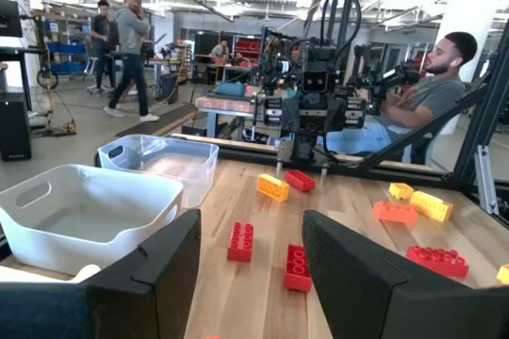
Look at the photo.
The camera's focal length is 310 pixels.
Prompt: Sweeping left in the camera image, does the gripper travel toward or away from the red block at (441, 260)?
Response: Away from.

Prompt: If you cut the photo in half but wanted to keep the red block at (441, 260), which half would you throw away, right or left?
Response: Left.

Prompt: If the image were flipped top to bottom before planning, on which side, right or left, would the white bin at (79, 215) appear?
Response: Left.

